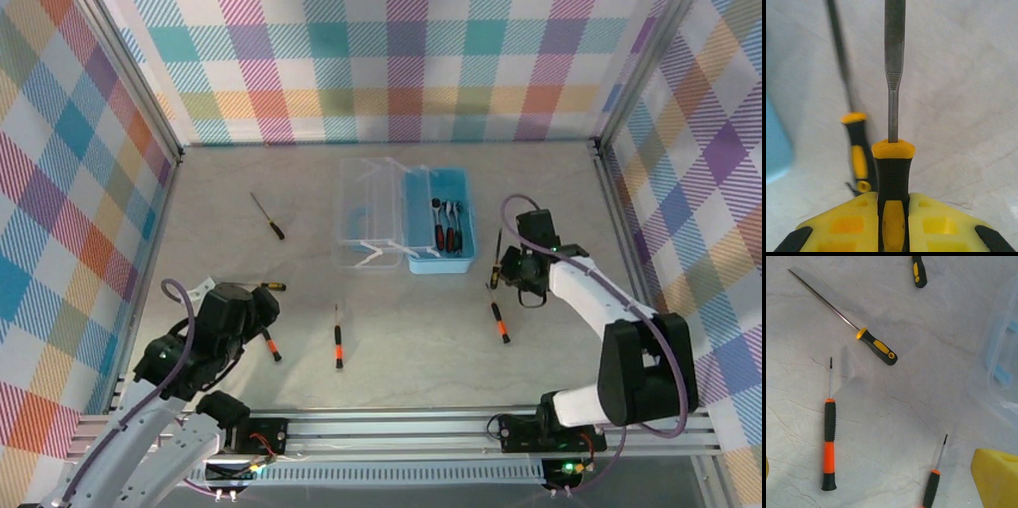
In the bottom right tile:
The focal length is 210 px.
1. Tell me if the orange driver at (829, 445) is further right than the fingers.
No
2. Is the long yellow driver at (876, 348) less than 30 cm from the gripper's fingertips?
Yes
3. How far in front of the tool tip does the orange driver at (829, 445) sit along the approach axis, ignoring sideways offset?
10.0 cm
